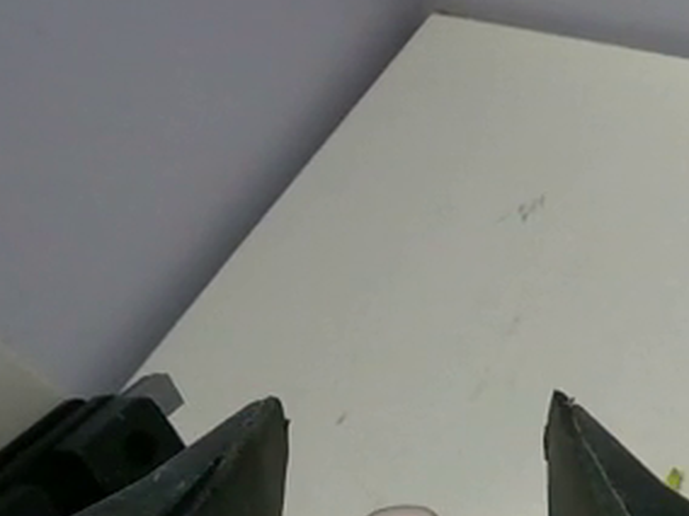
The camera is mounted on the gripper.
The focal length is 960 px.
* **the spot at pixel column 493, row 512 depth estimate:** 59.5 cm.
* **measured distance the spot at pixel column 3, row 207 to the spot at pixel column 598, row 13:** 50.5 cm.
* **the spot at pixel column 263, row 136 range from camera:** 90.6 cm.
* **est. distance the spot at pixel column 98, row 514 to the spot at pixel column 263, row 136:** 81.8 cm.
* **spatial distance the spot at pixel column 493, row 512 to the spot at pixel column 122, row 161:** 43.1 cm.
* **camera range to the spot at pixel column 598, row 13:** 80.1 cm.
* **nearer item, the spot at pixel column 263, row 83 vs the spot at pixel column 3, row 207:** The spot at pixel column 3, row 207.
